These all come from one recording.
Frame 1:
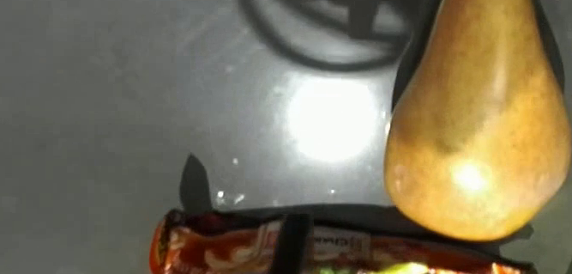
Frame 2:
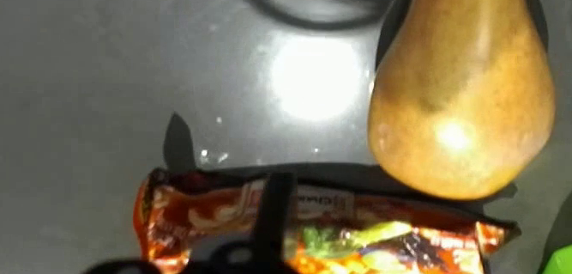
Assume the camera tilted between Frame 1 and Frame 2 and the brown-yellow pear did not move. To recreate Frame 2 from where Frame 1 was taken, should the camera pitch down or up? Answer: down
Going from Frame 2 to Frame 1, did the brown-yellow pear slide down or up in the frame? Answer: down
